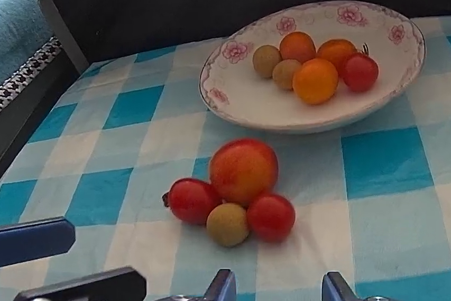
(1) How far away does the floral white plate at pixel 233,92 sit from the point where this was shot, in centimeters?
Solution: 32.8 cm.
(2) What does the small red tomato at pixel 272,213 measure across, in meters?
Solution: 0.028 m.
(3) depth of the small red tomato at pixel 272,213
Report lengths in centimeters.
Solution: 23.1 cm.
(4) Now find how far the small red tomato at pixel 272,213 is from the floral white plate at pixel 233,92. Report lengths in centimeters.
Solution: 14.1 cm.
